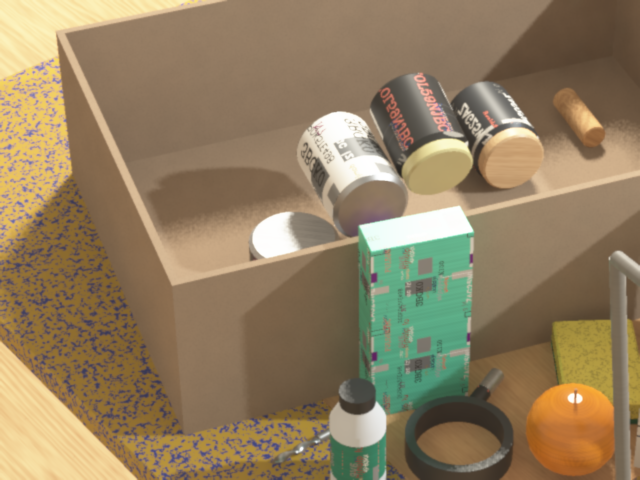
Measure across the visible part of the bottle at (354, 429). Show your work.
Physical size ≈ 4.6 cm
Opposite edges: (329, 429), (385, 429)
Size in pixels = 385 − 329 = 56 px
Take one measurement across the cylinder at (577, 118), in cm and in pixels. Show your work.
Physical size ≈ 2.5 cm
Opposite edges: (569, 125), (588, 110)
Size in pixels = √((588 − 569)² + (125 − 110)²) = 24 px
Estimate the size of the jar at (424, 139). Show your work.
Physical size ≈ 11.5 cm
Opposite edges: (394, 78), (448, 189)
Size in pixels = √((448 − 394)² + (189 − 78)²) = 123 px
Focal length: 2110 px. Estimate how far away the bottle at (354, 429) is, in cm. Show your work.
Depth = focal length × physical size ÷ size in pixels = 2110 × 4.6 ÷ 56 = 173.3 cm
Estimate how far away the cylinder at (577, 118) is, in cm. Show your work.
Depth = focal length × physical size ÷ size in pixels = 2110 × 2.5 ÷ 24 = 219.8 cm
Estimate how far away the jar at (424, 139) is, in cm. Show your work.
Depth = focal length × physical size ÷ size in pixels = 2110 × 11.5 ÷ 123 = 197.3 cm
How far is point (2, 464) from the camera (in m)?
2.772
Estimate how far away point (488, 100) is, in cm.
207.3
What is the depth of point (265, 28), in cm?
207.9
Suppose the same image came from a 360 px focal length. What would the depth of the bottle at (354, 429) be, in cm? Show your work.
Depth = focal length × physical size ÷ size in pixels = 360 × 4.6 ÷ 56 = 29.6 cm
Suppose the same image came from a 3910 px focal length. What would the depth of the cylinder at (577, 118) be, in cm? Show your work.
Depth = focal length × physical size ÷ size in pixels = 3910 × 2.5 ÷ 24 = 407.3 cm
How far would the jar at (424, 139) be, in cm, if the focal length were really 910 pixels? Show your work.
Depth = focal length × physical size ÷ size in pixels = 910 × 11.5 ÷ 123 = 85.1 cm
